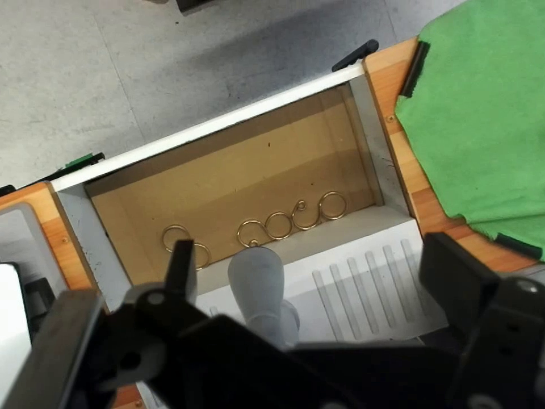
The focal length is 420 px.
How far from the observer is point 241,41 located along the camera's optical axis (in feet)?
2.964

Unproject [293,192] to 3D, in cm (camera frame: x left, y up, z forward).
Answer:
(-2.4, 1.5, 51.0)

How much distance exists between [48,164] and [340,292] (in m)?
0.779

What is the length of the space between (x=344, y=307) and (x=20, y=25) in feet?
2.996

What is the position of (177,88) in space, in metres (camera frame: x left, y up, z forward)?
(0.211, 0.256, 0.910)

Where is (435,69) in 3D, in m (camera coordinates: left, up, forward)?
(-0.149, 0.124, 0.393)

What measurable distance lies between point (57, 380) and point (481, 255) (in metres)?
0.429

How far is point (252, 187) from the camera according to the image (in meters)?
0.503

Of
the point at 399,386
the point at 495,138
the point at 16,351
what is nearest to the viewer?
the point at 399,386

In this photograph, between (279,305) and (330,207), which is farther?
(330,207)

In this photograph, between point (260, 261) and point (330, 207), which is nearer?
point (260, 261)

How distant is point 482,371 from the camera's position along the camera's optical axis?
0.252 ft

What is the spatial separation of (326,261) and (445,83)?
20.1cm

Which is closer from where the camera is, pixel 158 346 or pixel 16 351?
pixel 158 346

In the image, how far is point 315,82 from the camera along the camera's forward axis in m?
0.407

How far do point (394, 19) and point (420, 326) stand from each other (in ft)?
2.357

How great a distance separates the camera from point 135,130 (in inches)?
36.10

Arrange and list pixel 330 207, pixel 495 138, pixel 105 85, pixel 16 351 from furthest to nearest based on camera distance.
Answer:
pixel 105 85
pixel 330 207
pixel 495 138
pixel 16 351

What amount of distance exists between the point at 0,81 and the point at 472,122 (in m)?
0.949

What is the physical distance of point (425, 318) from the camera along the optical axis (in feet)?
1.432

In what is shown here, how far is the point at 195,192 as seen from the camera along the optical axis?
0.497 m

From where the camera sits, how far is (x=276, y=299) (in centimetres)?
24.8

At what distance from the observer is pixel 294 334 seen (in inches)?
15.52
